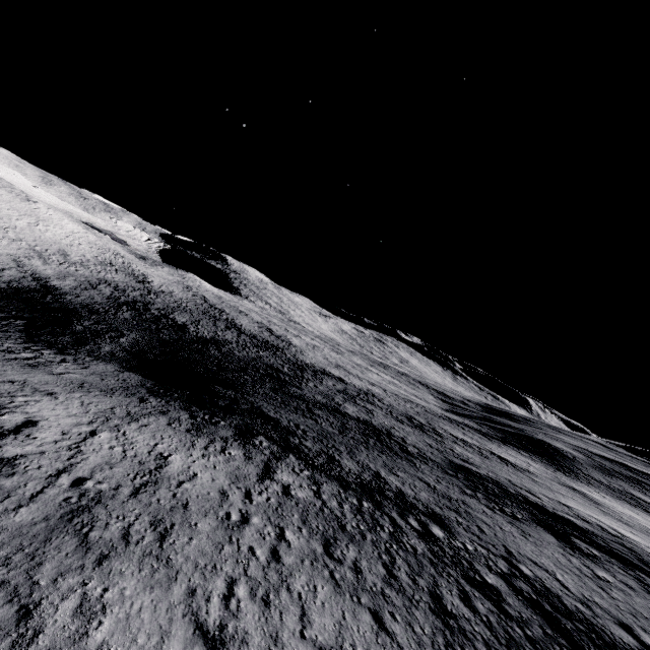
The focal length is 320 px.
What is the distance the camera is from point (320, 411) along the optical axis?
39125 millimetres

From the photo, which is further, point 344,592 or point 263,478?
point 263,478

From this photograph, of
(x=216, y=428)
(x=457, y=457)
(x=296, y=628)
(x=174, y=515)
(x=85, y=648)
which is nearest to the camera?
(x=85, y=648)

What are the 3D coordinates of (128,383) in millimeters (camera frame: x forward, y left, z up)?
(31375, 18972, -5638)

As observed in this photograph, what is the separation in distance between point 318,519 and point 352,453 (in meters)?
12.7

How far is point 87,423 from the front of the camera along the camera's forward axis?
18703mm

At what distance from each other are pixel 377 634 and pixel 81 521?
10.1m

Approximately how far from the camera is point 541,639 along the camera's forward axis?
12297 mm

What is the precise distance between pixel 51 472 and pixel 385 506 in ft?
55.1

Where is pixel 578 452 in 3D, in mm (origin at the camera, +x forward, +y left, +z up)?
(76375, -59549, -29953)

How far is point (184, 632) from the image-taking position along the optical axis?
26.5 feet

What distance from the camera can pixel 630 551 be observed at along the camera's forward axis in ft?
79.6

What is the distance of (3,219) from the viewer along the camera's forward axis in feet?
236

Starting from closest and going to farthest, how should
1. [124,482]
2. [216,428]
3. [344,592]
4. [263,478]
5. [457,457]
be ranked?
1. [344,592]
2. [124,482]
3. [263,478]
4. [216,428]
5. [457,457]

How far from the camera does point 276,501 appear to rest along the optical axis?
635 inches

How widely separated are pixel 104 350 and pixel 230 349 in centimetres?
2283

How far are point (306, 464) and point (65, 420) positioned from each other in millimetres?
14427

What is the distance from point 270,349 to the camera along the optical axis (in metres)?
75.9

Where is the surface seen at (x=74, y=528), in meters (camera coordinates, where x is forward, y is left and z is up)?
(10.12, 7.80, -6.34)

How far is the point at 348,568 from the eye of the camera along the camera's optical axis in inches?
506

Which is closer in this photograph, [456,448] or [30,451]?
[30,451]

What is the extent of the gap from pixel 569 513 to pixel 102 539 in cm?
3652

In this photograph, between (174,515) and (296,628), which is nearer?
(296,628)
